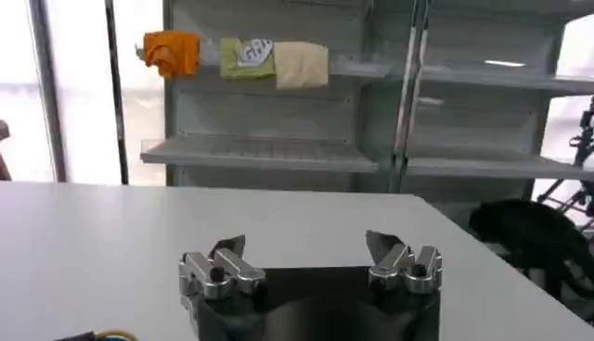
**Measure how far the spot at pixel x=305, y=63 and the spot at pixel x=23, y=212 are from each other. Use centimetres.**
89.0

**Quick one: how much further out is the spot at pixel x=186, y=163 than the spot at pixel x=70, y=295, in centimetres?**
84.0

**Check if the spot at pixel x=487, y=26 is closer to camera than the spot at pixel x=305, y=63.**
No

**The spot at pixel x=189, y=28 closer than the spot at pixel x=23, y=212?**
No

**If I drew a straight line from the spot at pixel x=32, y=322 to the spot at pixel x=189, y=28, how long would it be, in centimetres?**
141.4

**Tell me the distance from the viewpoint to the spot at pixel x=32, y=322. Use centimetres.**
26.4

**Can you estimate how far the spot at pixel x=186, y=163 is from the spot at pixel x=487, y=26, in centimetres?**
152.6

